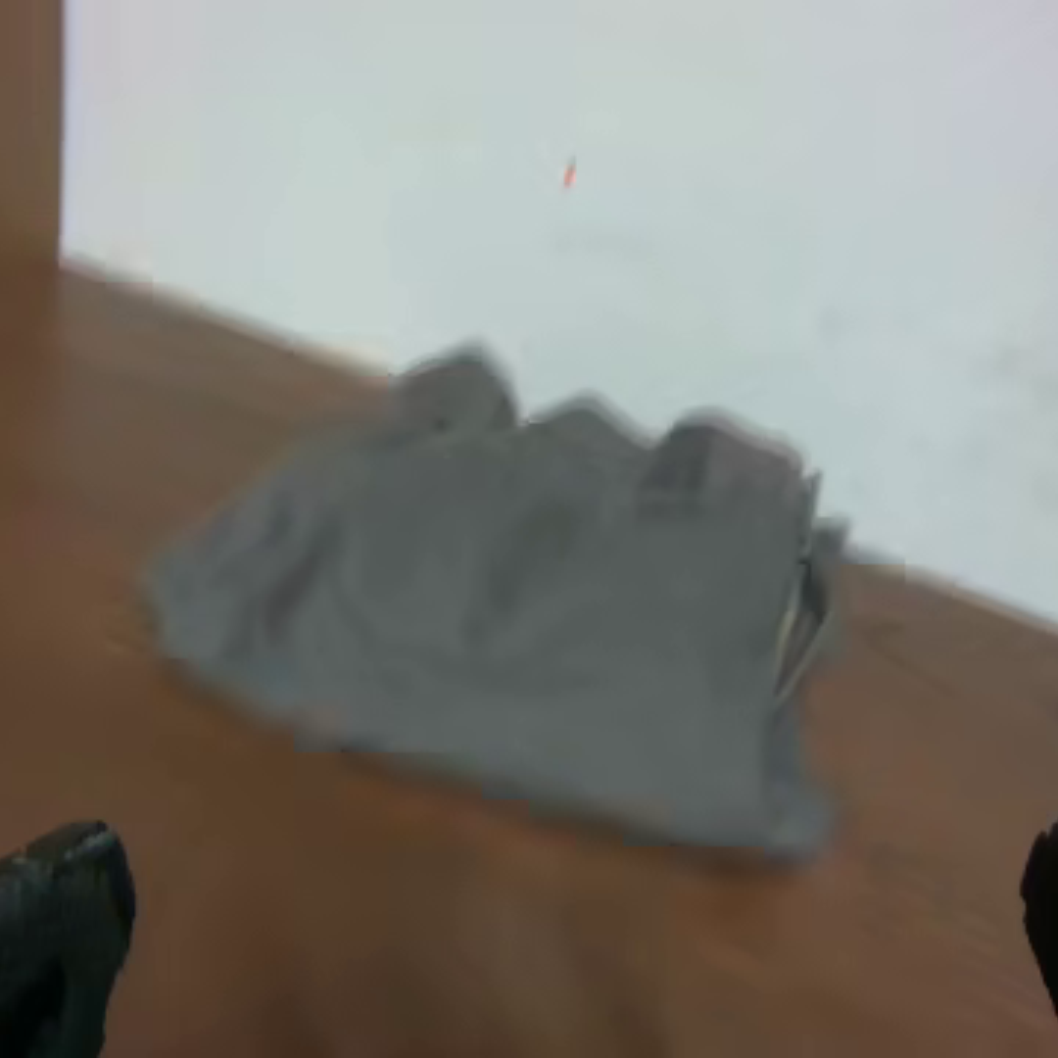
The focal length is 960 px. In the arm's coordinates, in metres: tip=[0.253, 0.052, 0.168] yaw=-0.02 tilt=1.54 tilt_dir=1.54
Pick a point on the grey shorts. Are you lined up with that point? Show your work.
Grey shorts: pixel (533, 633)
Spot straight below the gripper: below the picture
Gap right in the picture ≈ 0.020 m
Gap up in the picture ≈ 0.241 m
Picture right, in the arm's axes = (cos(yaw), sin(yaw)) = (cos(-0.02), sin(-0.02)) = (1.000, -0.020)
Picture up, in the arm's axes = (-sin(yaw), cos(yaw)) = (0.020, 1.000)
Move = gap right × picture right + gap up × picture up = 0.020 × (1.000, -0.020) + 0.241 × (0.020, 1.000) = (0.025, 0.241) m
Target = tip + move = (0.253, 0.052) + (0.025, 0.241) = (0.278, 0.293) m
Distance to move = √(0.025² + 0.241²) = 0.242 m
Lined up (within 0.02 m)? 0.242 ≥ 0.02, so no
